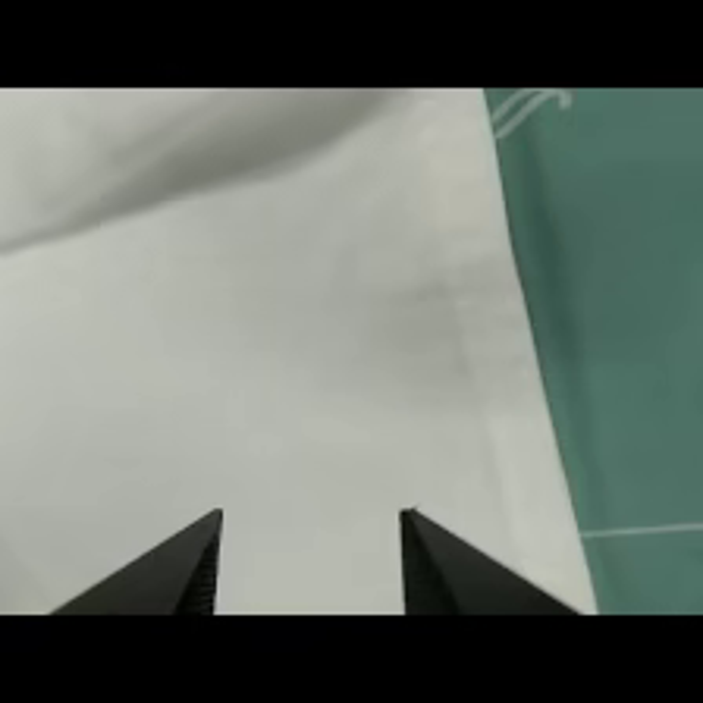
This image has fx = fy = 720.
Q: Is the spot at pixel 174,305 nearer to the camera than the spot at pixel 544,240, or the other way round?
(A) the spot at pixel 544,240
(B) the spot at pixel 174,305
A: (A) the spot at pixel 544,240
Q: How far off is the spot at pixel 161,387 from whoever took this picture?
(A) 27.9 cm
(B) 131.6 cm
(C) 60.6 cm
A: (A) 27.9 cm
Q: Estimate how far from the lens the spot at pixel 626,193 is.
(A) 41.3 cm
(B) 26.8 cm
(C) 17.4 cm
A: (C) 17.4 cm
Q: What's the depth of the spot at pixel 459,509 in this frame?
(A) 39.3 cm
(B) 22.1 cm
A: (B) 22.1 cm
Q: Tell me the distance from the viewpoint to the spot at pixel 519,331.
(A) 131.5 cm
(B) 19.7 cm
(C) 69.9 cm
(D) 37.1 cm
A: (B) 19.7 cm
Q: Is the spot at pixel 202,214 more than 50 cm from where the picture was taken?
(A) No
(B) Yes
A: (A) No
